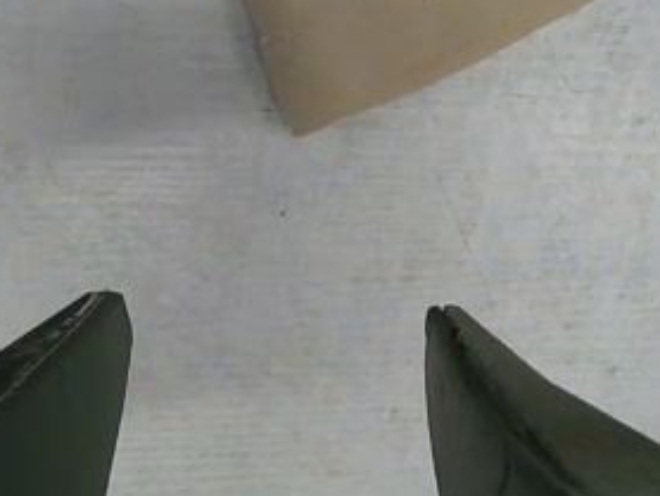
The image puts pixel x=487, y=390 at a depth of 10.4 cm.
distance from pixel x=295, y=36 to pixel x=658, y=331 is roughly 14.8 cm
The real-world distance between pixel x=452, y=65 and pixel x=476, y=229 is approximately 4.6 cm.
